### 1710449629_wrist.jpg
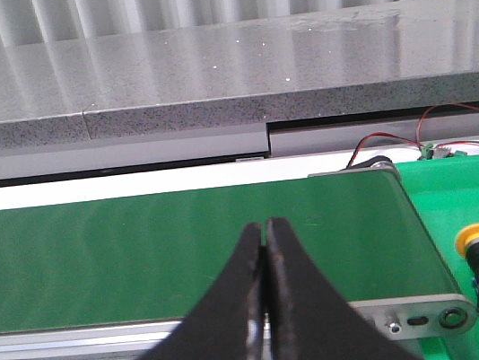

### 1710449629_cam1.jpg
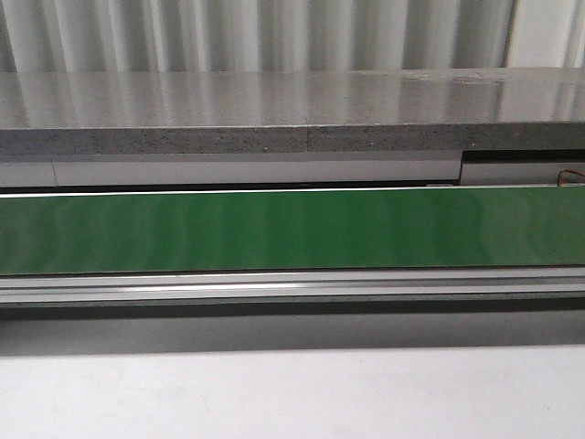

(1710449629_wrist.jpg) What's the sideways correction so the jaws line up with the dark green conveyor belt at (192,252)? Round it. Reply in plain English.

Approximately 5 centimeters to the left.

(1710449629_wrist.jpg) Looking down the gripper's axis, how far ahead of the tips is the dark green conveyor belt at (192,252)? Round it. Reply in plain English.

Estimated 17 centimeters.

